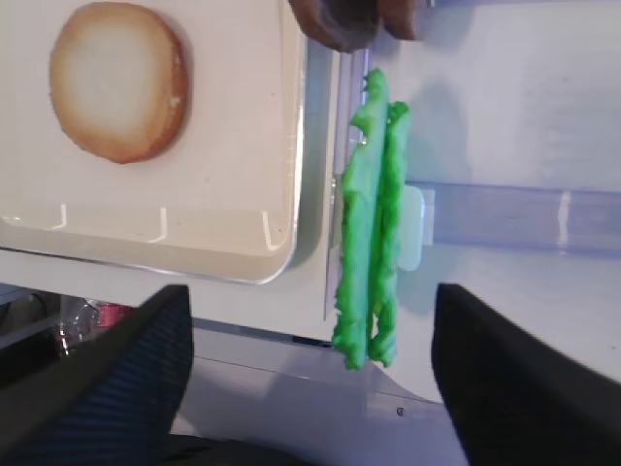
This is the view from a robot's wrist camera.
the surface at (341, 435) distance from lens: 569mm
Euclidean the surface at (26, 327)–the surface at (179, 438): 916mm
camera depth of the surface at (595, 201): 240mm
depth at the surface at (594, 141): 237mm
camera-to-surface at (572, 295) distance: 250mm
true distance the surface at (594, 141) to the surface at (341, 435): 458mm
